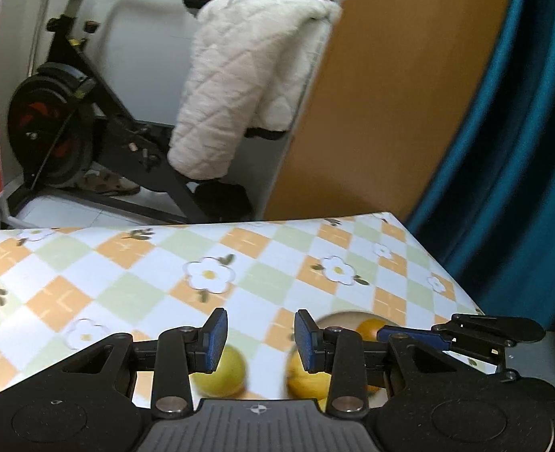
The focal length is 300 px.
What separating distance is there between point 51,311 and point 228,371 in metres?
0.182

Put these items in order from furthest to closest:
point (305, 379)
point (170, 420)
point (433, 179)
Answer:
point (433, 179) > point (305, 379) > point (170, 420)

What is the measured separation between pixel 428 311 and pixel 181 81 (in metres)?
1.102

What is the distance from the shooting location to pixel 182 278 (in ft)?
1.028

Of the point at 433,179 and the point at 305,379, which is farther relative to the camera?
the point at 433,179

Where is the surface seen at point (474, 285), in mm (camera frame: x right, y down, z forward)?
(436, 123, 547)

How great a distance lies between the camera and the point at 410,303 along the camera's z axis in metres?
0.396

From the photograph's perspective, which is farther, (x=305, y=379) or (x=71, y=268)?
(x=71, y=268)

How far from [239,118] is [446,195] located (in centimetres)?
49.0

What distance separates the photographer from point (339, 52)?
0.458m

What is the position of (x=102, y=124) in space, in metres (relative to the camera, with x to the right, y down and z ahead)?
(-0.582, -0.353, 0.848)

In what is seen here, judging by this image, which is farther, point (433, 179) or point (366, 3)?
point (433, 179)

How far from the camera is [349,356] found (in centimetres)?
8.5

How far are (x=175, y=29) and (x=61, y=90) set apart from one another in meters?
0.472

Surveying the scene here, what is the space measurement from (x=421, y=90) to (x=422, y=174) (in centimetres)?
18.5

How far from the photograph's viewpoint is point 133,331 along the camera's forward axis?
0.794 ft

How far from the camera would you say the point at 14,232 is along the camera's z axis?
10.80 inches

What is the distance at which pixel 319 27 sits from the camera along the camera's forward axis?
620 millimetres

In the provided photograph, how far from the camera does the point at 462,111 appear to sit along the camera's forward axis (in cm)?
49.8

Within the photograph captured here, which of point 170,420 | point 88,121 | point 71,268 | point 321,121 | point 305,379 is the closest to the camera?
point 170,420

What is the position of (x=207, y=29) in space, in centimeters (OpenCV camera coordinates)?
(-15.9, -47.6, 59.8)

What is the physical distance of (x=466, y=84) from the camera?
0.464 metres

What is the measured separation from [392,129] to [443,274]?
0.290 metres
